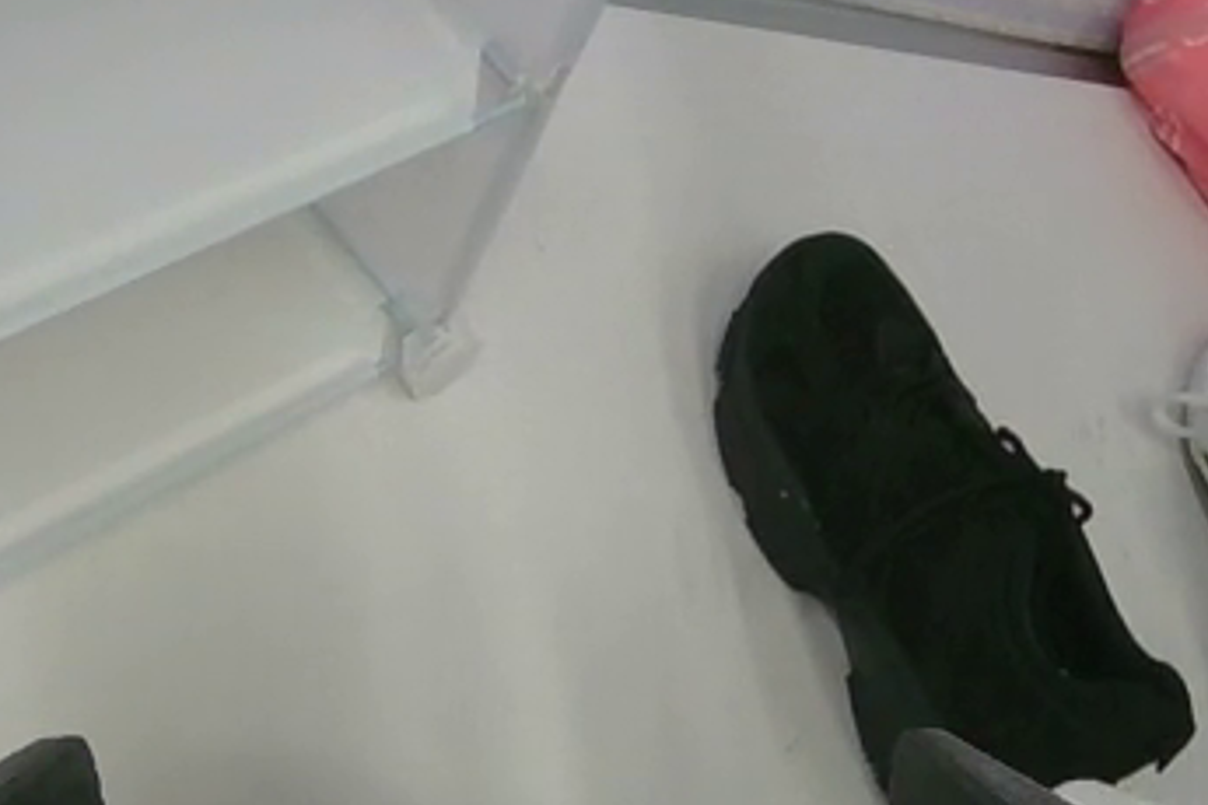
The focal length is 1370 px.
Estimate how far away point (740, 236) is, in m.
0.660
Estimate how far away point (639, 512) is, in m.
0.579
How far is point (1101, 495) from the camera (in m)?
0.677
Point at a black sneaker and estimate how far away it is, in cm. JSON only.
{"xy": [894, 509], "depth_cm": 54.1}
